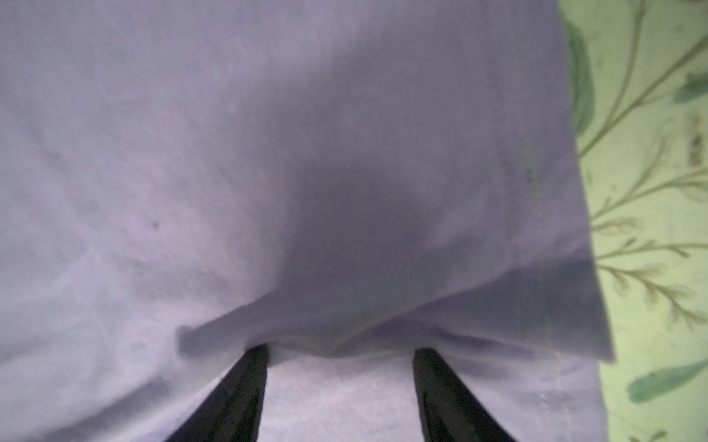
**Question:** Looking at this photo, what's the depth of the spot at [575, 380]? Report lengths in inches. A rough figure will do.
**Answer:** It's roughly 4 in from the lens.

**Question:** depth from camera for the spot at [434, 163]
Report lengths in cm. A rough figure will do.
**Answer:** It's roughly 8 cm from the lens.

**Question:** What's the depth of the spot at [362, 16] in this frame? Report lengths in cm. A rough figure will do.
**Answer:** About 7 cm.

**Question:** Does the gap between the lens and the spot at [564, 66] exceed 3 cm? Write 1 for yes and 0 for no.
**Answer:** 1

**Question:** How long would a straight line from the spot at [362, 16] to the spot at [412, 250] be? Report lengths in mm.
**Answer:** roughly 68 mm

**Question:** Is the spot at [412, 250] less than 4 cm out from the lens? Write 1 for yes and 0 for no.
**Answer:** 0

